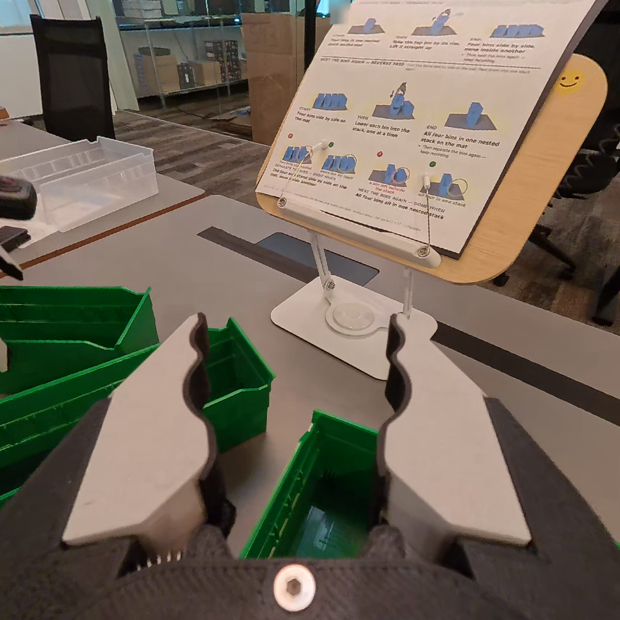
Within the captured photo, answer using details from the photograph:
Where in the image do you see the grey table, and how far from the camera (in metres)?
(198, 247), 0.724 metres

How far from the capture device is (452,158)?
393mm

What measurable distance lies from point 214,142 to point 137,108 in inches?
74.19

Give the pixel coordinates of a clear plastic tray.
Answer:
[77,175]

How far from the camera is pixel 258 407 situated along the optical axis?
34.7 centimetres

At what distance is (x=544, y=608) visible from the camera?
47 mm

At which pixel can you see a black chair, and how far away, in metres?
[73, 77], 1.444 metres

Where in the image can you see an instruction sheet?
(423, 113)

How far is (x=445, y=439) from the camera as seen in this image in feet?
0.250

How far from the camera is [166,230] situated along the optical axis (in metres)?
0.782

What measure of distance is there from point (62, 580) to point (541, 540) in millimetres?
78

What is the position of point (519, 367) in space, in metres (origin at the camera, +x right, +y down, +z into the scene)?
(0.287, 0.085, 0.482)

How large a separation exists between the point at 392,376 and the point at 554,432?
414 mm

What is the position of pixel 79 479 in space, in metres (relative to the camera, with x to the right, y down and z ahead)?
(-0.045, 0.034, 0.063)

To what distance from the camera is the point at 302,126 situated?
0.488 metres

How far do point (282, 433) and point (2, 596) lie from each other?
35.8cm

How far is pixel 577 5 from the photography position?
0.401 meters

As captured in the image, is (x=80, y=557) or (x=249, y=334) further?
(x=249, y=334)

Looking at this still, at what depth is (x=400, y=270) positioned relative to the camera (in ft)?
2.212

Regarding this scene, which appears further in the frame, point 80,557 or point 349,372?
point 349,372
